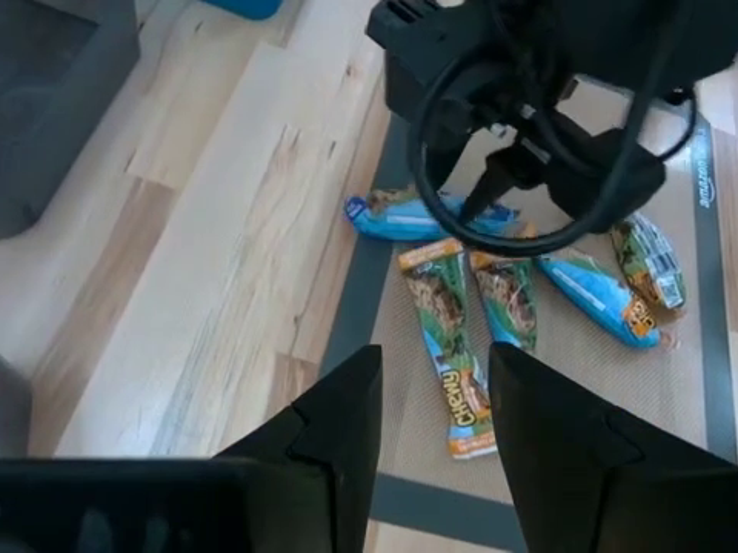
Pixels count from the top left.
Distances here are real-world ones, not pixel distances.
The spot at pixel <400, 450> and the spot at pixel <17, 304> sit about 9.1 inches from each other.
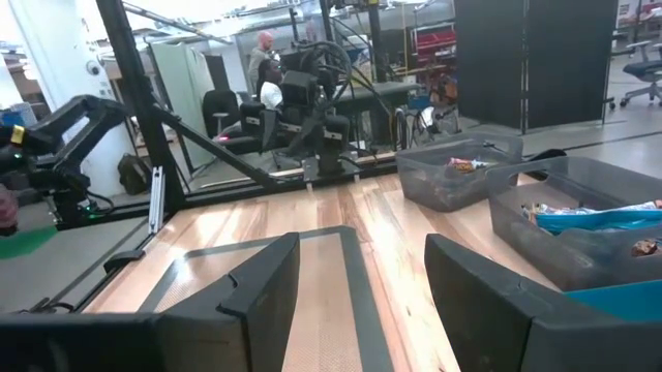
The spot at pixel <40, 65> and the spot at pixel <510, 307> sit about 188.2 inches from each other.
